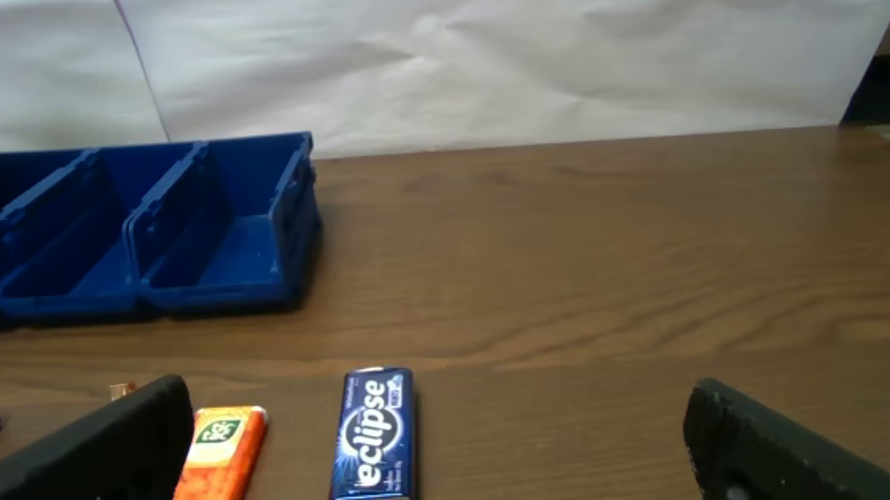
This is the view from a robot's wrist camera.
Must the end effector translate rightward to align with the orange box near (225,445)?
no

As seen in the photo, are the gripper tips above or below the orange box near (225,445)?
The gripper tips appear above the orange box near (225,445) in the photo.

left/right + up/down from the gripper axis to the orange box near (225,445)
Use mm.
You'd move 115 millimeters left and 157 millimeters down.

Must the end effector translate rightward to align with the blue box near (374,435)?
no

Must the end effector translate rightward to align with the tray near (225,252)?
no

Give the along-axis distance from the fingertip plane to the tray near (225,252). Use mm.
About 308 millimeters.

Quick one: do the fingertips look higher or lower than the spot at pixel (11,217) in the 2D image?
The fingertips are lower in the 2D image.

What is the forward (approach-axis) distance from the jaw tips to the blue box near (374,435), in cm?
Estimated 10.4 centimeters.

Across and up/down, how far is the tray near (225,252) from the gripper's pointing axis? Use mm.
Go 195 millimeters left and 167 millimeters down.

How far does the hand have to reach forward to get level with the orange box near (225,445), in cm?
About 10.5 centimeters.

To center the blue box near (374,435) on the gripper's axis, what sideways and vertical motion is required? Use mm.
Shift 36 millimeters left and 146 millimeters down.

